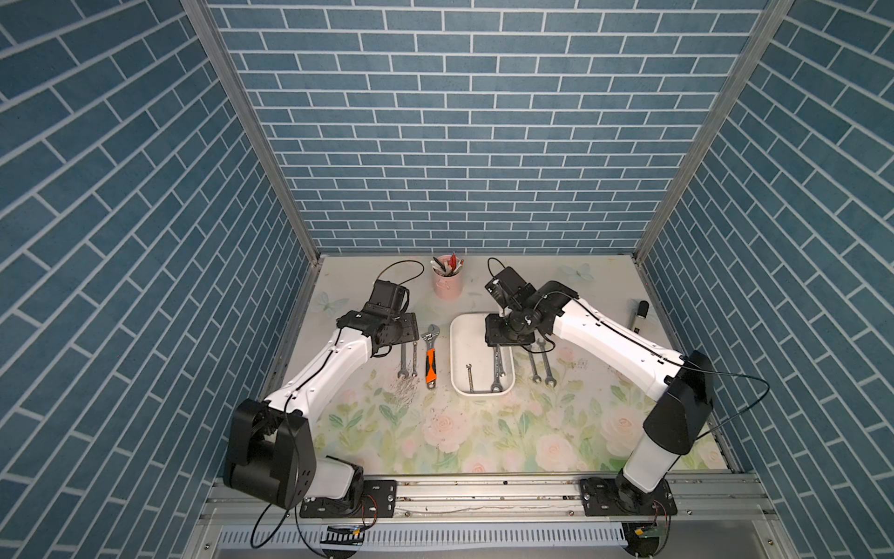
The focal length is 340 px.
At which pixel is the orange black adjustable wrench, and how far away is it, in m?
(433, 331), 1.019 m
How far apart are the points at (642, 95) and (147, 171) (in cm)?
107.1
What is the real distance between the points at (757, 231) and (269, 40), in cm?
117.5
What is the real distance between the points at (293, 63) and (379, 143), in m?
0.255
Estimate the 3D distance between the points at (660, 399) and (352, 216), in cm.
100.6
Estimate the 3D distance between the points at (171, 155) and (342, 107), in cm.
38.9
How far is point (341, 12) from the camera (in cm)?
72.6
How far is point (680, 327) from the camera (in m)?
1.059
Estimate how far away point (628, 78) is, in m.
0.824
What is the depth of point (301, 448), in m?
0.422
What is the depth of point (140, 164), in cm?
59.4
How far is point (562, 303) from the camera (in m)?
0.559
